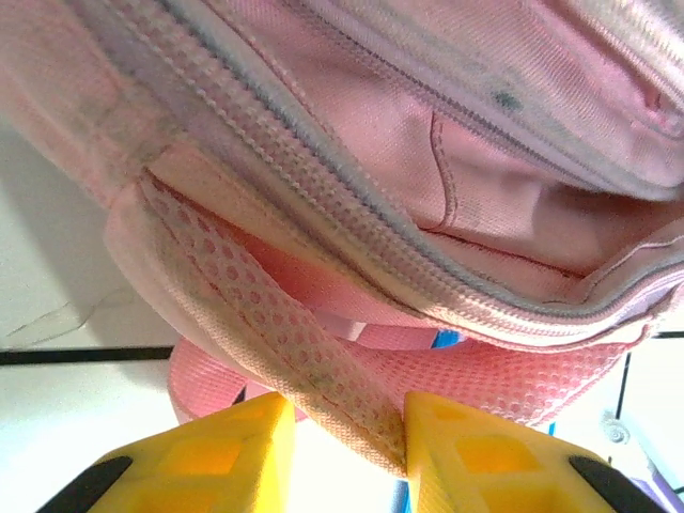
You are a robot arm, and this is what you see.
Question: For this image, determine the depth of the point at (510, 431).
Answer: 7.2 cm

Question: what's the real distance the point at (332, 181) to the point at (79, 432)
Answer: 9.2 cm

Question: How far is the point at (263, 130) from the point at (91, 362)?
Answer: 7.7 cm

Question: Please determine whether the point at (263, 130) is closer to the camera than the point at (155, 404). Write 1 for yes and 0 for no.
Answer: 1

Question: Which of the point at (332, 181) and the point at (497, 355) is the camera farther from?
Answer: The point at (497, 355)

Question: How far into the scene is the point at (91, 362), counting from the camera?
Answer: 10.5 cm

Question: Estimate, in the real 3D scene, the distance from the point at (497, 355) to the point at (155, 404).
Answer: 9.1 cm

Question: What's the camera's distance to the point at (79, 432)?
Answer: 10.5 cm

